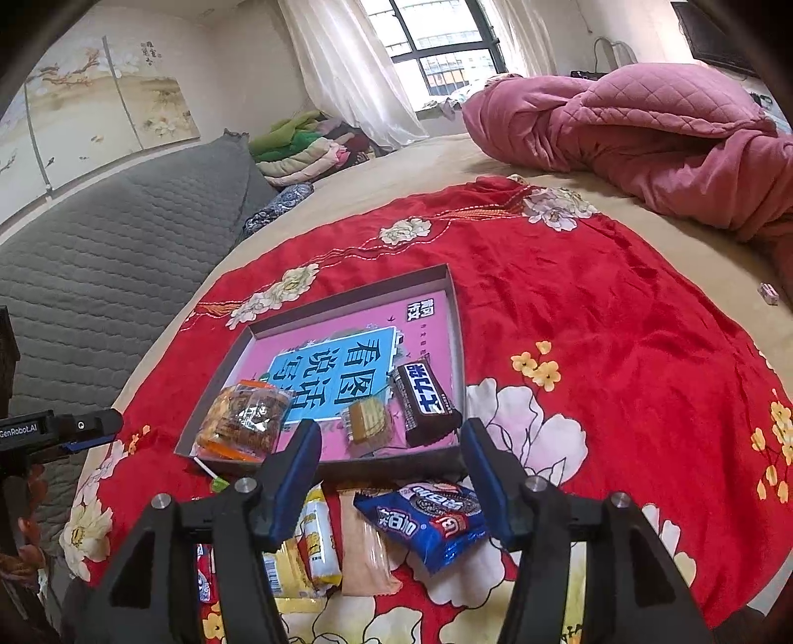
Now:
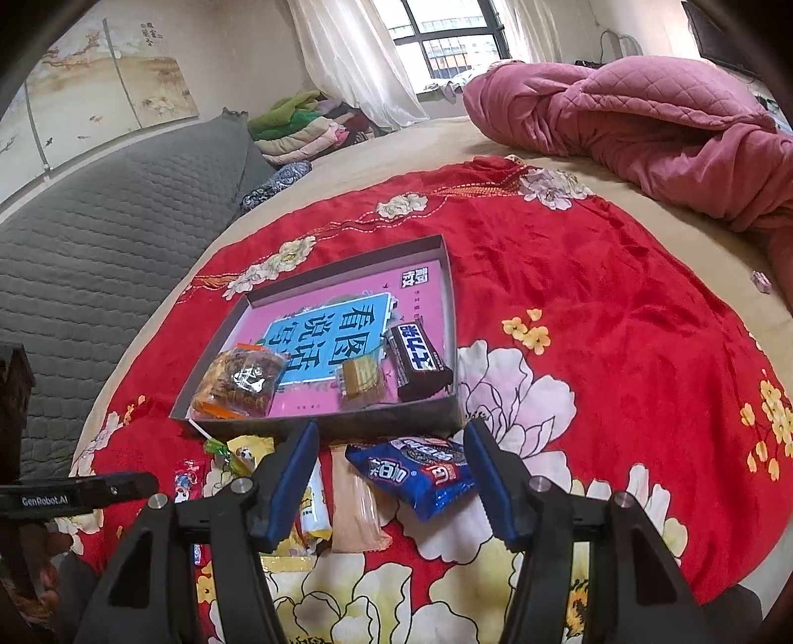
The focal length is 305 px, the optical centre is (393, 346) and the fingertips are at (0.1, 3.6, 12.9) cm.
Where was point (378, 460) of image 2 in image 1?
[388, 511]
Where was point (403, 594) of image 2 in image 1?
[414, 637]
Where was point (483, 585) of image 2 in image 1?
[491, 627]
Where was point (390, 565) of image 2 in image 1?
[401, 609]
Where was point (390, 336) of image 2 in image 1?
[397, 375]
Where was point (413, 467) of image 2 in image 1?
[423, 520]
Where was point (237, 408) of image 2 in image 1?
[243, 448]
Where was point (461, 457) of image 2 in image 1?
[471, 506]
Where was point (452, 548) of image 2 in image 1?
[461, 593]
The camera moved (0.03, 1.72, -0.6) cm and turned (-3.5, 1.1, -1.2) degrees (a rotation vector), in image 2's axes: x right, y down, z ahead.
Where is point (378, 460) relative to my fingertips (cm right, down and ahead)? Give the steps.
In image 1: (388, 511)
Lens distortion: too large to triangulate
Estimated depth: about 16.0 cm
Right of the camera: about -0.8 cm
Down from the camera: about 6.3 cm
Offset = (right, down, depth) - fingertips = (-0.8, 6.3, 16.0) - (0.1, 3.6, 12.9) = (-0.9, 2.7, 3.1) cm
Between the fingers? no
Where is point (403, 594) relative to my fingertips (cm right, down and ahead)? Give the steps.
In image 1: (414, 637)
Lens distortion: too large to triangulate
Estimated depth: about 12.2 cm
Right of the camera: about 0.5 cm
Down from the camera: about 13.2 cm
Offset = (right, down, depth) - fingertips = (0.5, 13.2, 12.2) - (0.1, 3.6, 12.9) = (0.4, 9.6, -0.7) cm
Between the fingers? no
